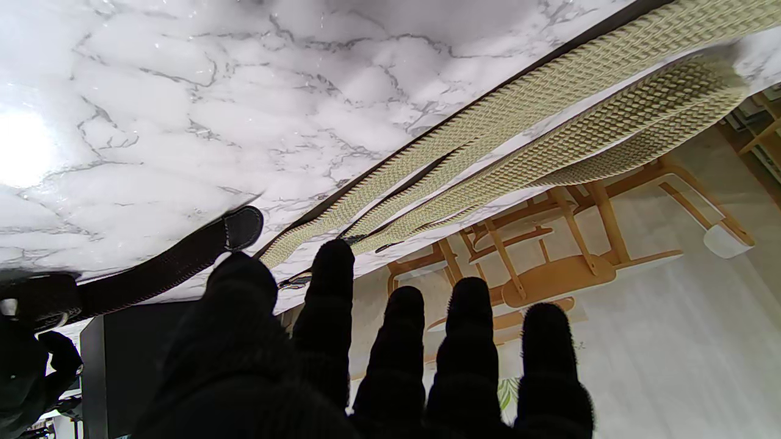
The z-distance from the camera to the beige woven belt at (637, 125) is 0.244 metres.
